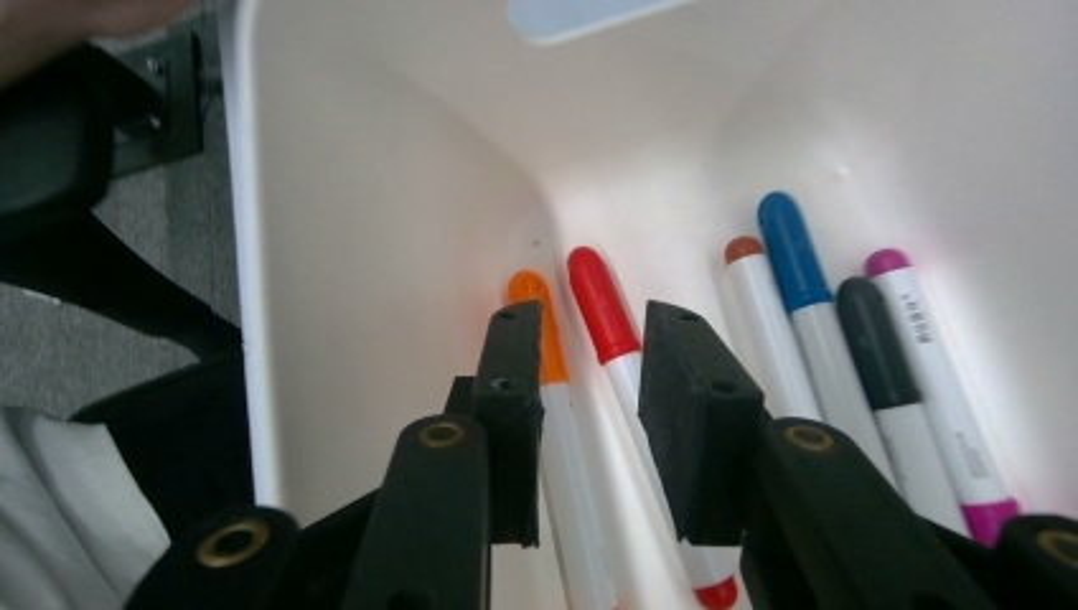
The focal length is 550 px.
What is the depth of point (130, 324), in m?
0.452
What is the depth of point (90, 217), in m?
0.344
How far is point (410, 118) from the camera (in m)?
0.157
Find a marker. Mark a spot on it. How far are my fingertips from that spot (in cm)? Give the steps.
Where the fingertips would meet: pixel (582, 337), depth ≈ 11.2 cm
Marker: pixel (990, 507), depth ≈ 17.2 cm
Forward = object depth − fingertip depth = 17.2 − 11.2 = 6.0 cm
Right of the fingertips ≈ 13.3 cm
Down from the fingertips ≈ 5.7 cm
Distance = √(forward² + right² + down²) = √(6.0² + 13.3² + 5.7²) = 15.7 cm
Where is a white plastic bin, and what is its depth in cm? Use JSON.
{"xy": [453, 151], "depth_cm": 18.1}
